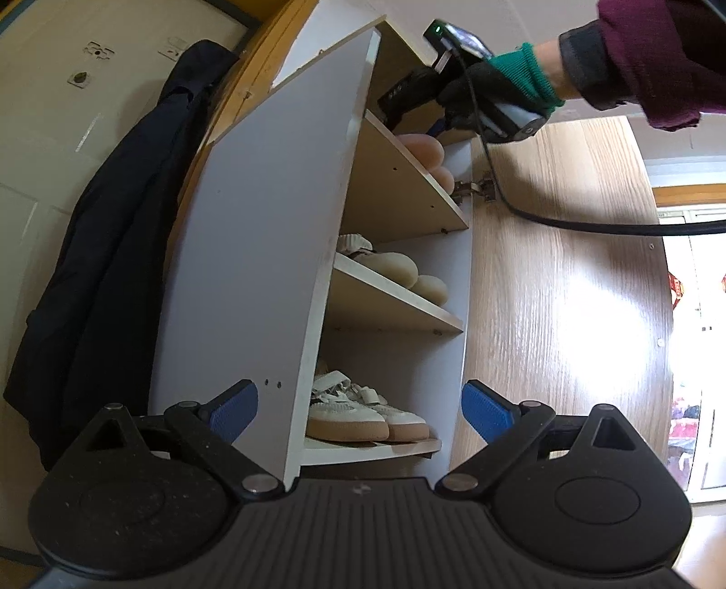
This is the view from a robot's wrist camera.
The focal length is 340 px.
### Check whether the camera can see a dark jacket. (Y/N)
Y

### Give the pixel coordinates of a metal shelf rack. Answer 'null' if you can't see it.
null

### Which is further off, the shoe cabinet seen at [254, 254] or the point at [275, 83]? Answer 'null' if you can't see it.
the point at [275, 83]

